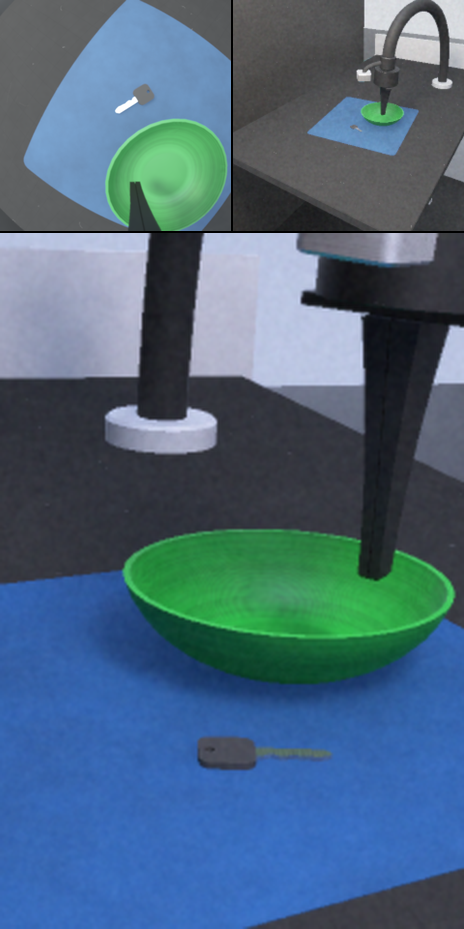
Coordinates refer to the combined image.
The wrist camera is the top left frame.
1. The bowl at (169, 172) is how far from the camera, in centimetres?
18.2 cm
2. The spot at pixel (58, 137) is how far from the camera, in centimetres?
19.3 cm
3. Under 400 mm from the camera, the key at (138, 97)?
Yes
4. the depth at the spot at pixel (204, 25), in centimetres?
18.5 cm
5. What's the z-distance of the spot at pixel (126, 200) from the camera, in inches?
6.7 in
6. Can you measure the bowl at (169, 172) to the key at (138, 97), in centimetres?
10.8 cm
